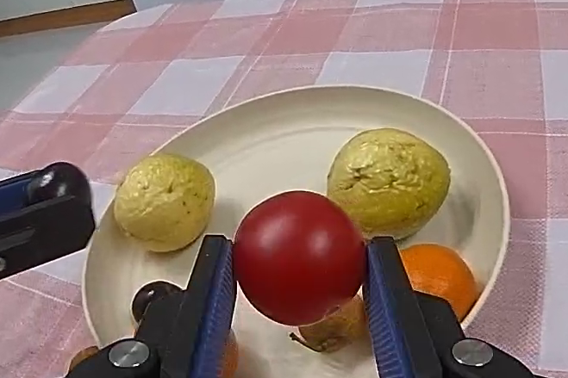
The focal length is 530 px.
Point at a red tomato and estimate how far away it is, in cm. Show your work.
Location: (298, 250)
Opposite edges: (262, 203), (333, 310)
Size in pixels = √((333 - 262)² + (310 - 203)²) = 128 px
Real size ≈ 2.9 cm
Distance = focal length · real size / size in pixels = 530 · 2.9 / 128 = 12.0 cm
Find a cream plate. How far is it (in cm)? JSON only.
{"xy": [270, 145], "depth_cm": 30.7}
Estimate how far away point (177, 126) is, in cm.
36.3
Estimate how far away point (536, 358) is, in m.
0.172
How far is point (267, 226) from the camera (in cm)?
11.6
